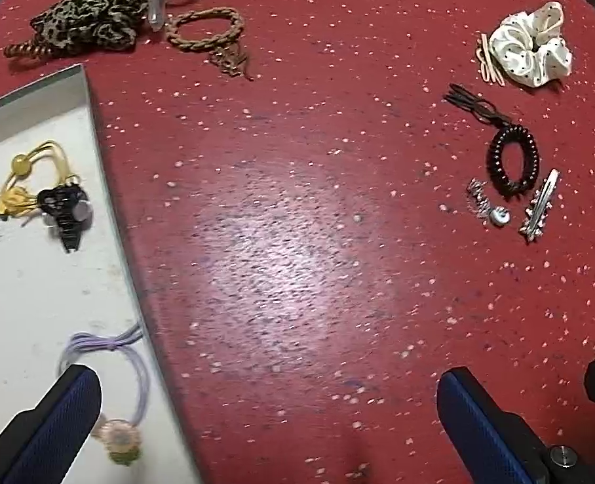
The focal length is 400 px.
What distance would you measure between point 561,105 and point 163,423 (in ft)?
1.283

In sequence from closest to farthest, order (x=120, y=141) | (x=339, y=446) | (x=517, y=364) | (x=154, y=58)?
1. (x=339, y=446)
2. (x=517, y=364)
3. (x=120, y=141)
4. (x=154, y=58)

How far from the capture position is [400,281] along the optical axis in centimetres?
22.2

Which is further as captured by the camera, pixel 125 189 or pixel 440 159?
pixel 440 159

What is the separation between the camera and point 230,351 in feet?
0.654

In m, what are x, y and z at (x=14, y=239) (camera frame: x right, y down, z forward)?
(-0.170, -0.002, 0.202)

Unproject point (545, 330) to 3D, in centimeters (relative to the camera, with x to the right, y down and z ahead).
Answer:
(16.0, 5.5, 22.0)

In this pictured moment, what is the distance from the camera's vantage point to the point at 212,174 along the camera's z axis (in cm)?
23.4

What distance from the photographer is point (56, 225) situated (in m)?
0.203

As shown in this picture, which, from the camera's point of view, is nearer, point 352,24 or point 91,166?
point 91,166

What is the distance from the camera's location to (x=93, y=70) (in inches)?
10.15

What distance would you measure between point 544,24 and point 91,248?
409 mm

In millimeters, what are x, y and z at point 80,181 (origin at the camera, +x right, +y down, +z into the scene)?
(-132, -38, 221)

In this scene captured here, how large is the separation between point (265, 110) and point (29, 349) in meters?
0.205

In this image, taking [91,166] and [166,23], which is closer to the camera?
[91,166]

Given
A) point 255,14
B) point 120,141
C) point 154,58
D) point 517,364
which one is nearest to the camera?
point 517,364

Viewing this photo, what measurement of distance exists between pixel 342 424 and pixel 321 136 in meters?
0.170

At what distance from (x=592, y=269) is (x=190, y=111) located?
0.305 m

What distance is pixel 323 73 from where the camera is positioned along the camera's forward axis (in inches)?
10.68

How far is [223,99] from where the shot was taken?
255 mm

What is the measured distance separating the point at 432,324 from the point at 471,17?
0.302 meters

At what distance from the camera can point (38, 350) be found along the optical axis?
0.182 metres

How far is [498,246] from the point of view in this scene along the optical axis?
0.775ft
